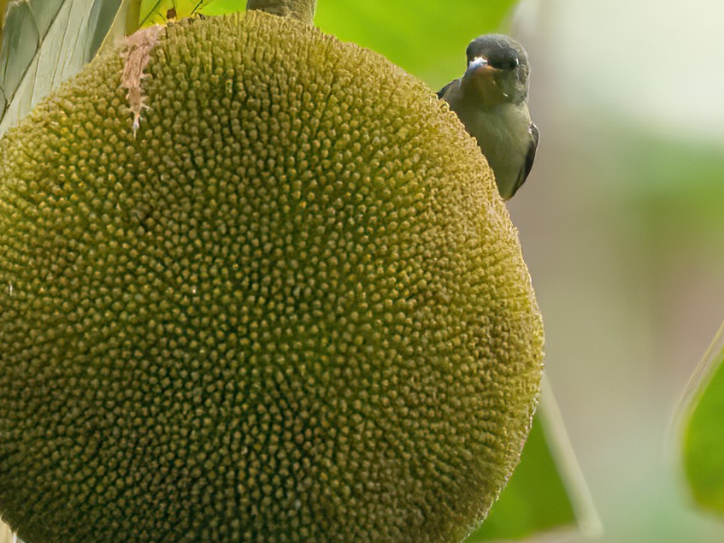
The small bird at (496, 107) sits 0.688 m from the camera.
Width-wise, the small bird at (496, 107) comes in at 0.030 m.
